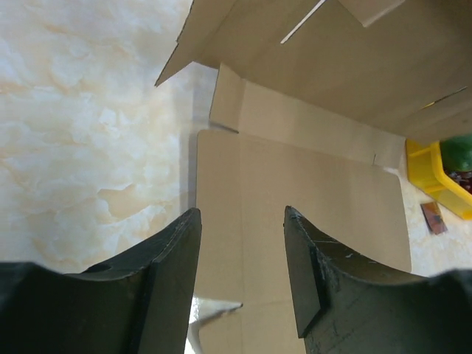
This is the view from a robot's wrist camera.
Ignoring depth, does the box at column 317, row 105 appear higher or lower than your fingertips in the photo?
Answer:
Higher.
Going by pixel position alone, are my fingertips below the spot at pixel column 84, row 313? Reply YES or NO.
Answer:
NO.
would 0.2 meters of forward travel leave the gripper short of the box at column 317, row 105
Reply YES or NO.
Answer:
YES.
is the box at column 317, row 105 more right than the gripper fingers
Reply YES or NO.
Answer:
YES.
